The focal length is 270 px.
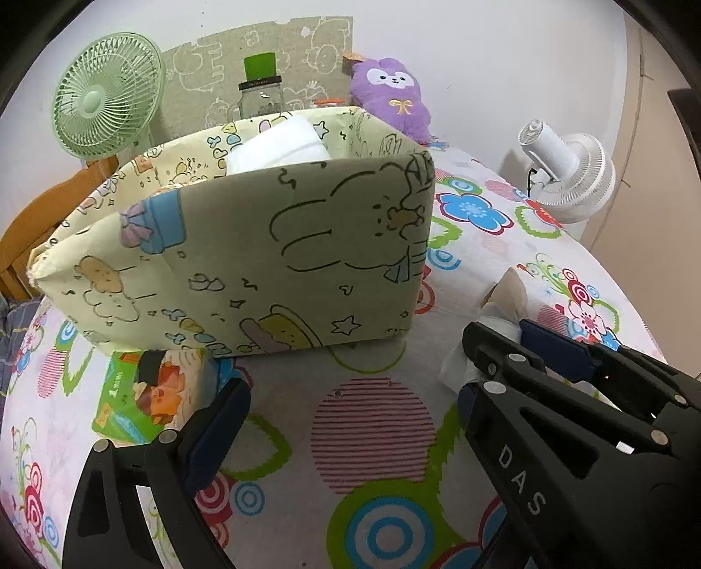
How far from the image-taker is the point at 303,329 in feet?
0.395

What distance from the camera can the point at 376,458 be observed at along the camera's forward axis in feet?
0.344

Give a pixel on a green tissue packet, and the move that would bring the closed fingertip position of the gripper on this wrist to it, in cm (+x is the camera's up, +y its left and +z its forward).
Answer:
[148, 394], offset (-0.8, 9.7, -3.4)

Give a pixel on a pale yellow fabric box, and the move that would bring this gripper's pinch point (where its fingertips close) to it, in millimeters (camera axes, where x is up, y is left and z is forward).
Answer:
[263, 245], offset (54, 29, -48)

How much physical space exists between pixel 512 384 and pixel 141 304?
14.6 centimetres

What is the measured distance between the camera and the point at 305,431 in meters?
0.114

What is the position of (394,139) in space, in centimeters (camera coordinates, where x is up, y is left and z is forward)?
(6.8, -1.7, 9.5)

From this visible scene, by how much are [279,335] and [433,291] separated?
10.2 cm

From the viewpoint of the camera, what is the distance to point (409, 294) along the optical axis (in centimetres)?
11.5

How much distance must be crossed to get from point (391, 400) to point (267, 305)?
72mm

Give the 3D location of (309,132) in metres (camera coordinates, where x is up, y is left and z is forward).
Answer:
(0.110, 0.027, 0.144)

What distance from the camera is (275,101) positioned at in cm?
32.3

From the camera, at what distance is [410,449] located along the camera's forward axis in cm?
10.7

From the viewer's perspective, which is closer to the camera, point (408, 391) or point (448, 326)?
point (408, 391)

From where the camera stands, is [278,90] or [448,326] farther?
[278,90]

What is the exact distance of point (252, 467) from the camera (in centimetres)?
10.1

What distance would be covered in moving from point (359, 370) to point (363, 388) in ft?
0.034

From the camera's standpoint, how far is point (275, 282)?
9.5 cm

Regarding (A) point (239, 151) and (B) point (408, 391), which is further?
(A) point (239, 151)

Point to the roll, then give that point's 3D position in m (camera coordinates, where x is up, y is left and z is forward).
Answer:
[504,301], at (0.002, -0.086, 0.136)
